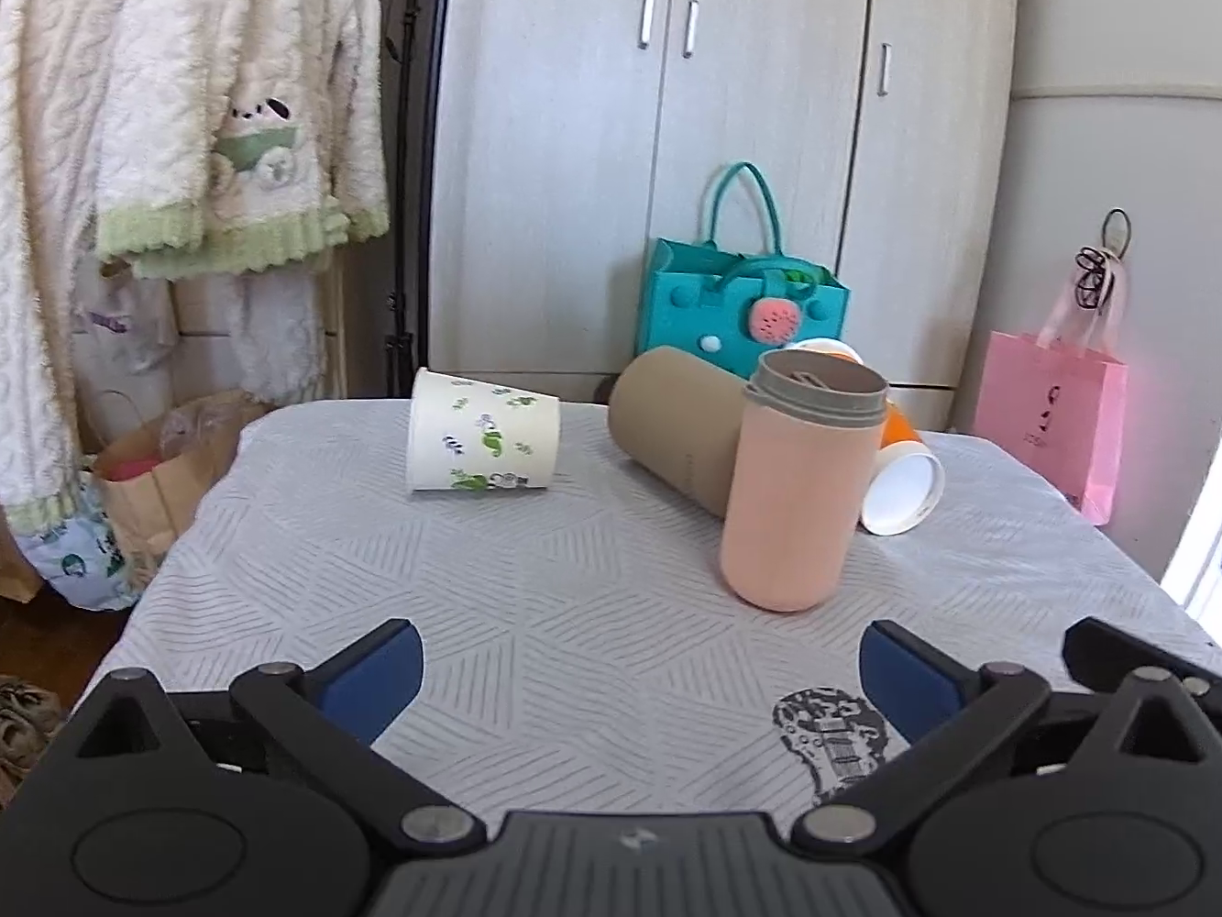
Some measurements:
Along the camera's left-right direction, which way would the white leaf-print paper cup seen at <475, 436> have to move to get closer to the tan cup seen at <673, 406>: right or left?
right
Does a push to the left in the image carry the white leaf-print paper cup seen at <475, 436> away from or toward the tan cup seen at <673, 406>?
away from
